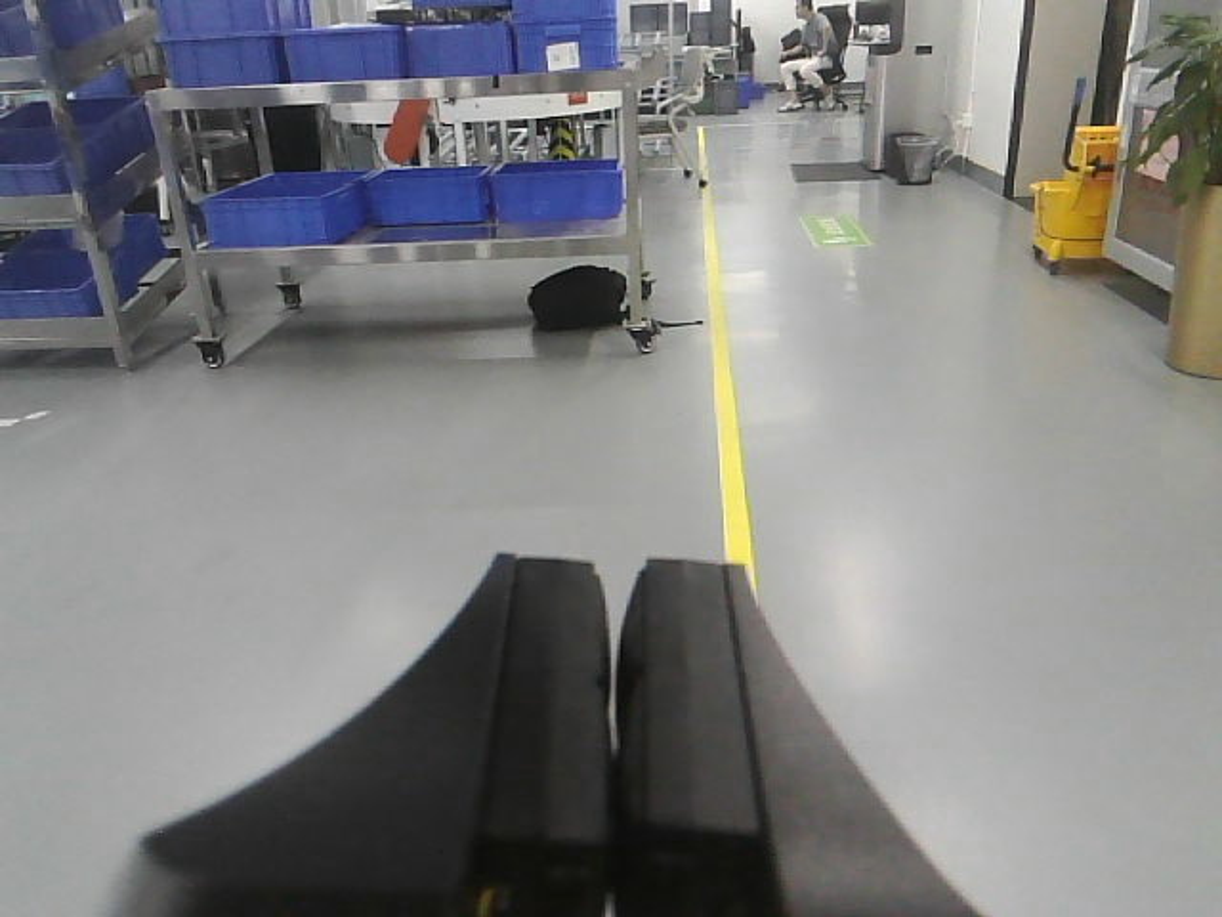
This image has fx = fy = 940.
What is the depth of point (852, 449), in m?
2.293
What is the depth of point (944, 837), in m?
1.198
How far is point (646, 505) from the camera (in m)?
2.078
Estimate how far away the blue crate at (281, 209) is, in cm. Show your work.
True size ≈ 51.3 cm
Edge pixels: (205, 212), (365, 206)
Size in pixels = √((365 - 205)² + (212 - 206)²) = 160 px
Distance from the camera = focal length × true size / size in pixels = 940 × 51.3 / 160 = 301.4 cm
